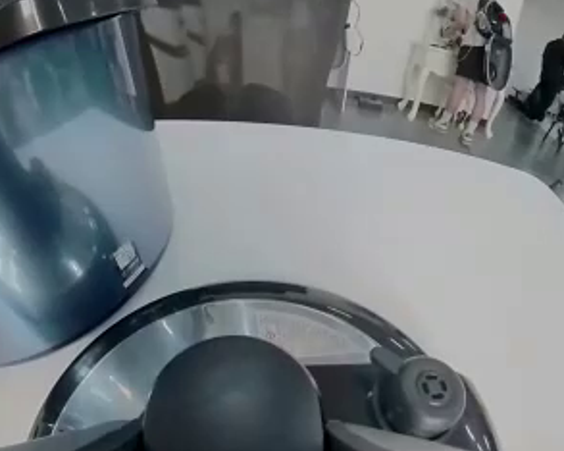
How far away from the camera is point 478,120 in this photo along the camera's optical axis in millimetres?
2712

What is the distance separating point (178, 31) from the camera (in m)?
0.61

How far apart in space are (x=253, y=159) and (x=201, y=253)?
0.17 meters

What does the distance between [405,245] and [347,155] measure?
167 millimetres

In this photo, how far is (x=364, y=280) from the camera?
0.23 meters

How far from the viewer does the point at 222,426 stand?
2.54 inches

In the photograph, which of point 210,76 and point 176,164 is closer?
point 176,164

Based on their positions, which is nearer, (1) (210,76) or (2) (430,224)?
(2) (430,224)

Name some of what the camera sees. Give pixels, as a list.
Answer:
- small steam valve [424, 392]

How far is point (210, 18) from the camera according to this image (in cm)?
59.7

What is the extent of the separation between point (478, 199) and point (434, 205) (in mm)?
77

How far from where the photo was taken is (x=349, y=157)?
1.252 ft

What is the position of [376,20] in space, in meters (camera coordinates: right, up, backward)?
(1.011, 2.137, -2.797)

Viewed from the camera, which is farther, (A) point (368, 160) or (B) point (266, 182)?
(A) point (368, 160)

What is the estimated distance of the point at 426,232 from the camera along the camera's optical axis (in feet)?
0.92

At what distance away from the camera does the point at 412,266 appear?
9.56 inches

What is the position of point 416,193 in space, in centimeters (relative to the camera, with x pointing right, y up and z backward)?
(15.4, 3.9, -33.0)

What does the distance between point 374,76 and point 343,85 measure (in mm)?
448
